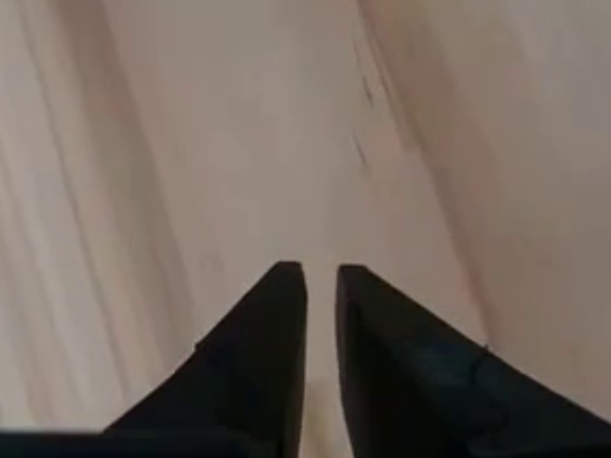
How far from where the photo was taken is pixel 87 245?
32.1 centimetres

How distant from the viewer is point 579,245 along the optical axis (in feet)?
0.729

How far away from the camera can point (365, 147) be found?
0.253m

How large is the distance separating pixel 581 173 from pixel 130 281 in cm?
19.0

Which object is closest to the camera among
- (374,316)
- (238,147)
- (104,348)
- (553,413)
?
(553,413)

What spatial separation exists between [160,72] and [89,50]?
0.147ft

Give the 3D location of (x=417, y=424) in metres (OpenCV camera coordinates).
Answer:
(0.011, 0.019, 0.071)

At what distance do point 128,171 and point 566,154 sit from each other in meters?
0.181

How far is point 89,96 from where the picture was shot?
12.41 inches

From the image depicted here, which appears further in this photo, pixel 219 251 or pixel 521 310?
pixel 219 251

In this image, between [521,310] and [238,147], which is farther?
[238,147]

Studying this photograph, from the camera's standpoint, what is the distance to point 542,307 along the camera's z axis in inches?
9.01

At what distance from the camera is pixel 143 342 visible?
0.308 m

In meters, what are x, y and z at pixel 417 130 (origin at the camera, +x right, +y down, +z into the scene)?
(0.038, -0.034, 0.244)

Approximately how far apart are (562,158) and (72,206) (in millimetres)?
216

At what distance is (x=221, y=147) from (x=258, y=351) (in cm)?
21.4

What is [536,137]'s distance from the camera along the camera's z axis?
226 millimetres

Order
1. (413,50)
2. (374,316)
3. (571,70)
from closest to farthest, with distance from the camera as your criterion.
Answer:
(374,316)
(571,70)
(413,50)

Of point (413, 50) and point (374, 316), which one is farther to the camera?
point (413, 50)

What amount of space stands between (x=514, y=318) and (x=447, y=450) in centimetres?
17.8

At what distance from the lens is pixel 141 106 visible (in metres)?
0.301

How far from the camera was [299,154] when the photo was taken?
266mm

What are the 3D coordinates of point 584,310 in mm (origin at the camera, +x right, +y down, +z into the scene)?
(86, 25, 223)
